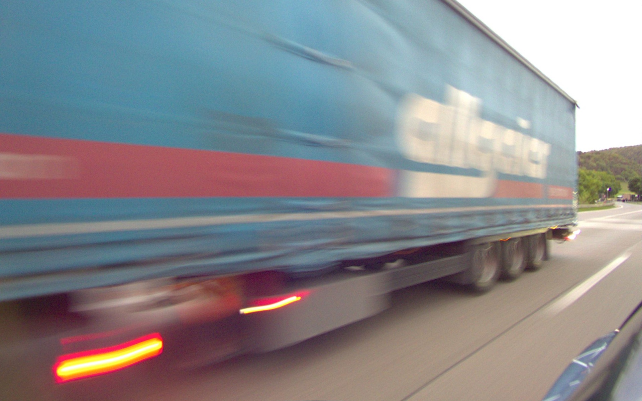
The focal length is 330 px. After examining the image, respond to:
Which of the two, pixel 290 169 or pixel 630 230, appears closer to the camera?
pixel 290 169

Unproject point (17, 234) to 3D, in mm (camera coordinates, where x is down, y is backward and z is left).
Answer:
(171, -1575, 1418)

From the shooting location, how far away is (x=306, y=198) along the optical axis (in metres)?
2.70

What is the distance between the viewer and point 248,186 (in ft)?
7.71

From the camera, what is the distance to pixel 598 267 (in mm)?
7127

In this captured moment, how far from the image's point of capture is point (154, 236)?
1947mm

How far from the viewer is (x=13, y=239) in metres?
1.54

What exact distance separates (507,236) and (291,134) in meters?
4.75

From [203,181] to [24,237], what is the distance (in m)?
0.91

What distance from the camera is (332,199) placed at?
2.87 meters

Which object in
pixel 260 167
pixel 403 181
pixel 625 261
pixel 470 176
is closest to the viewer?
pixel 260 167

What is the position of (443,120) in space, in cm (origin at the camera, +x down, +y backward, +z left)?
(-93, -422, -162)

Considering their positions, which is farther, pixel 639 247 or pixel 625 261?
pixel 639 247

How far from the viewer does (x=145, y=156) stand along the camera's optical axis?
193cm

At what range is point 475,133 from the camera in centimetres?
479

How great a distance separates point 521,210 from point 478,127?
2.08 meters

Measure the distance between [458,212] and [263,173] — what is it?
3.06m

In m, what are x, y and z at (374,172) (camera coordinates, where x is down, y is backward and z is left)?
(-0.22, -3.22, -0.56)

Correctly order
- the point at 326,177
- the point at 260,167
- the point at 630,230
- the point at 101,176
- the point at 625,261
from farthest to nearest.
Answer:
the point at 630,230 > the point at 625,261 > the point at 326,177 > the point at 260,167 > the point at 101,176

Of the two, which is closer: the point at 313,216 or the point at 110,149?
the point at 110,149

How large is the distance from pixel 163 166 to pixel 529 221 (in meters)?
6.57

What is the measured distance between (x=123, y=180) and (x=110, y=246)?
35 centimetres

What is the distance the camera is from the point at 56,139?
1647 millimetres
